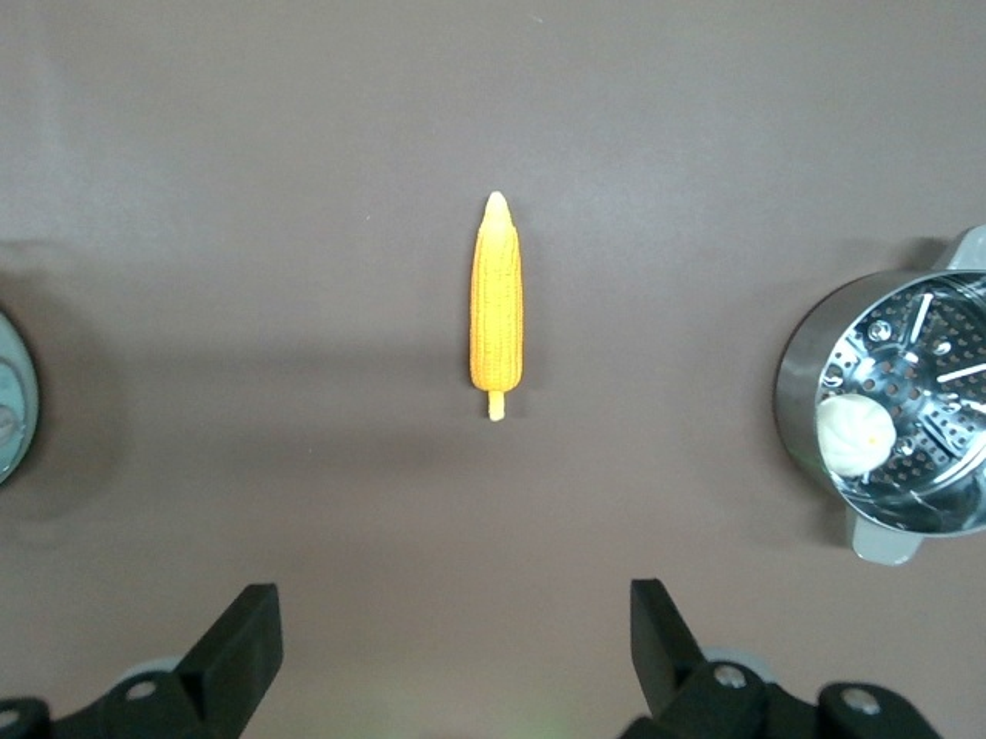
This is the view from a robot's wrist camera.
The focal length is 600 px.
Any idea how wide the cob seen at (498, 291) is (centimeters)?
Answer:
4.8 cm
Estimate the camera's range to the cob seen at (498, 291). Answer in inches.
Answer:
21.1 in
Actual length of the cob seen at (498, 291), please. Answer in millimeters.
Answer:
209 mm
